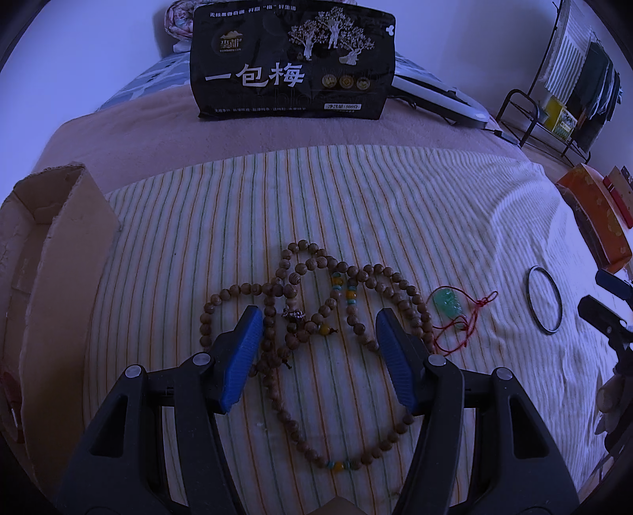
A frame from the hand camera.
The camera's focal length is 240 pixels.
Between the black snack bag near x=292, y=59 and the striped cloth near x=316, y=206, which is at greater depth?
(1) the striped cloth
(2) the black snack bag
2
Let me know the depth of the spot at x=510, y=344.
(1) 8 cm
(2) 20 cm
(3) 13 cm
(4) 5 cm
3
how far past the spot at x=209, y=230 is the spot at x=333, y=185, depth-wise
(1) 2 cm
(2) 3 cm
2
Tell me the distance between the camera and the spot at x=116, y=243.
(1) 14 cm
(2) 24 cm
1
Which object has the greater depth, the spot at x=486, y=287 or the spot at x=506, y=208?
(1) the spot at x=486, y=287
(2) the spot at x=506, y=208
2
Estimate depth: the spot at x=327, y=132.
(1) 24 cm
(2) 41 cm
1
